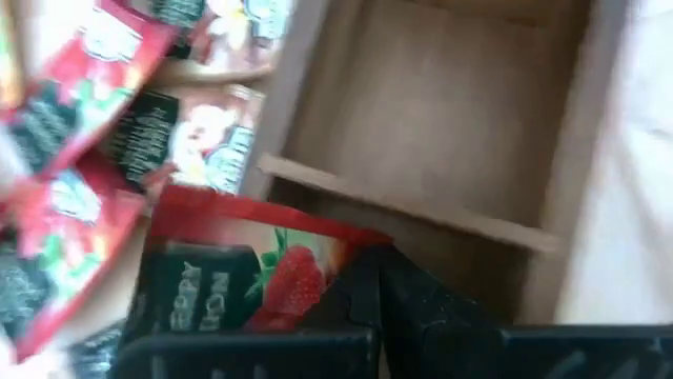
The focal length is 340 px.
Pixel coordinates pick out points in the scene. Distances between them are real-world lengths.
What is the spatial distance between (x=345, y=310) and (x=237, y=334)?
32 mm

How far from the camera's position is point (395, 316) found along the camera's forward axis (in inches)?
2.98

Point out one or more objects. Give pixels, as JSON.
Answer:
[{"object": "red strawberry tea sachet", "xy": [237, 279]}]

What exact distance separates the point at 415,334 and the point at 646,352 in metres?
0.035

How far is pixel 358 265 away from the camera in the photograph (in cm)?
8.6

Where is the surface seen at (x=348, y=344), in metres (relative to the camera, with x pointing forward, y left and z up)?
(0.035, -0.001, -0.016)

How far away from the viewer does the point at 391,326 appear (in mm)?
79

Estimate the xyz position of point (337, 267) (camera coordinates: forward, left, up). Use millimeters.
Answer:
(87, 1, -19)

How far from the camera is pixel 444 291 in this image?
0.231ft

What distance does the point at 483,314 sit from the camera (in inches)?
2.45

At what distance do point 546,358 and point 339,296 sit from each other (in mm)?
41

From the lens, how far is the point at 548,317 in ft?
0.272

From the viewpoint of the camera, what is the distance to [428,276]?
0.078m

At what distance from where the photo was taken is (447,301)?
66mm
